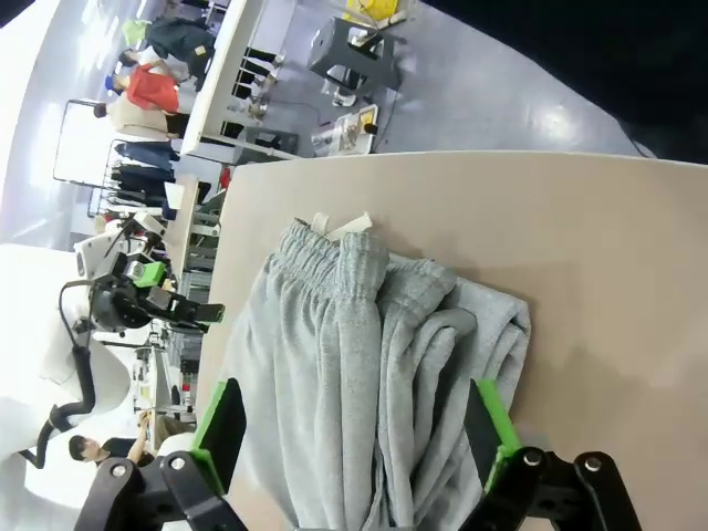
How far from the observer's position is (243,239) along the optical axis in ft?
2.183

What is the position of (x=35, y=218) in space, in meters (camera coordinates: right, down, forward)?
(-3.722, -0.678, 3.583)

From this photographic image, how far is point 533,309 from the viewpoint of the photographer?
203mm

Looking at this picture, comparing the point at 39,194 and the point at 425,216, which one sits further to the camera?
the point at 39,194

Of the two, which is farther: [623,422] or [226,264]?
[226,264]

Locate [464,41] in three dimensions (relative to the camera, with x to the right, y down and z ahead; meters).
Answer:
(0.465, -1.001, 1.460)

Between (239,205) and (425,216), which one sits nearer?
(425,216)

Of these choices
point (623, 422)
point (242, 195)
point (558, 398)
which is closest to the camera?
point (623, 422)

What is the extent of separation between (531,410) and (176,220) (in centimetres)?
245.9

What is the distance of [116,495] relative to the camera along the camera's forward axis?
0.070 metres

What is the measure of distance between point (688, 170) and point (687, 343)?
0.079m

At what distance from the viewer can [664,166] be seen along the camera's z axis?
0.145m

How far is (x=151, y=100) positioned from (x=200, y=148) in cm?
89.3

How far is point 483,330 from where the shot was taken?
8.14 inches

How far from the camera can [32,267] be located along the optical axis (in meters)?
2.990

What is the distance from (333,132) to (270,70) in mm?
2062

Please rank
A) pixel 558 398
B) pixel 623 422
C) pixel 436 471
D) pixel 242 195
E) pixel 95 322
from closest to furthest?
pixel 623 422 < pixel 558 398 < pixel 436 471 < pixel 95 322 < pixel 242 195

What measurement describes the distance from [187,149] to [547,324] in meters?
1.868

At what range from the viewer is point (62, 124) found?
129.17 inches

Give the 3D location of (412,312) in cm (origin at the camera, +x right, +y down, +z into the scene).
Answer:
(3.1, 1.9, 21.2)

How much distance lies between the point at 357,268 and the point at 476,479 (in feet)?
0.481

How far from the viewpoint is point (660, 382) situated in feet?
0.448

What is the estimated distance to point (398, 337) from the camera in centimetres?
20.3
